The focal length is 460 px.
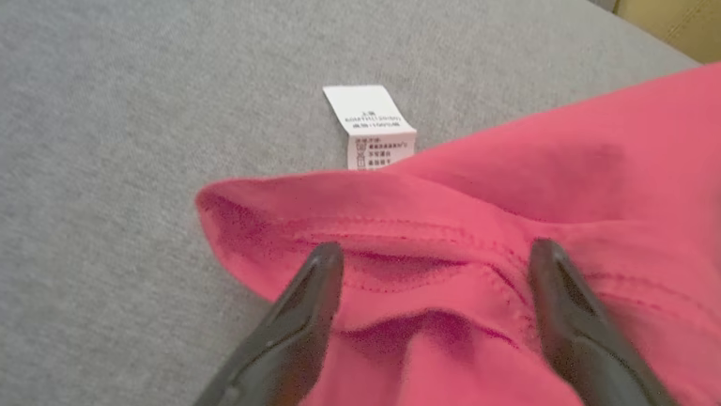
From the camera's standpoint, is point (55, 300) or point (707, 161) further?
point (55, 300)

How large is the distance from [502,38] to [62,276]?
209 millimetres

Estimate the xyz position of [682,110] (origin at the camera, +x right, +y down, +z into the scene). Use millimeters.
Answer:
(81, -24, 107)

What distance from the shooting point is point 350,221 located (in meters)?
0.122

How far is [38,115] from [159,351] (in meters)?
0.082

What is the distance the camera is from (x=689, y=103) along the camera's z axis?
108 millimetres

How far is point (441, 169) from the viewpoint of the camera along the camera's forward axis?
12.4 cm

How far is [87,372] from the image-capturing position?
0.397 feet

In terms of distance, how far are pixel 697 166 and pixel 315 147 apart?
11.6 cm

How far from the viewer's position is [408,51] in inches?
8.04

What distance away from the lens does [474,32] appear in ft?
0.744

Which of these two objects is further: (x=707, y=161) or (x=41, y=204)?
(x=41, y=204)

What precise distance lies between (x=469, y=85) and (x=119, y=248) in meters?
0.147

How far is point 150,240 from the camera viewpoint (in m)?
0.139

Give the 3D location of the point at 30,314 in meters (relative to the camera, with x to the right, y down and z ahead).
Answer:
(-0.082, 0.028, 0.125)

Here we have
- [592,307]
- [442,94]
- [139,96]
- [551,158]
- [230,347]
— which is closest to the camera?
[592,307]

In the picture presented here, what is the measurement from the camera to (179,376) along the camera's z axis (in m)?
0.124

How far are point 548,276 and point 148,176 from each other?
11.9 cm

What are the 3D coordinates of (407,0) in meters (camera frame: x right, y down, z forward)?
(0.023, -0.099, 0.228)

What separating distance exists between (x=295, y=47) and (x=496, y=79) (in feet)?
0.296

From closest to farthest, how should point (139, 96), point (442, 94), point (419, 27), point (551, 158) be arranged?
1. point (551, 158)
2. point (139, 96)
3. point (442, 94)
4. point (419, 27)

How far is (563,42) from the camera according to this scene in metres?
0.250

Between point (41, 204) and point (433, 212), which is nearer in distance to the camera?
point (433, 212)
